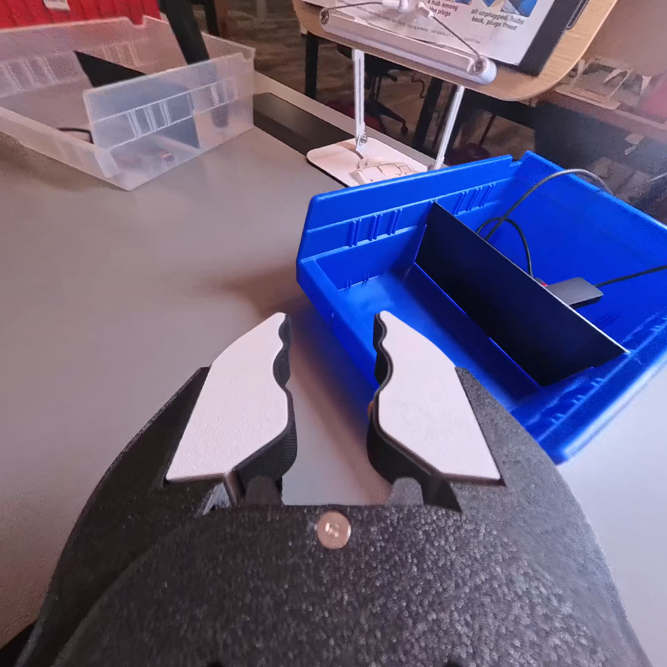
**how far away is the small black hub at <574, 290> from the camera in this shot**
About 27.7 cm.

**distance from camera to the spot at <0, 6>?**
About 52.5 cm.

**Need depth of the blue bin at <361, 223> from the camera.**
About 24.6 cm.

**I need to know if the spot at <411, 28> is closer than 12 cm to the camera. Write 1 for yes and 0 for no.**
0

**Estimate, in the real 3D scene, the distance from the blue bin at <361, 223> to the small black hub at <574, 290>.**
About 22.2 cm.

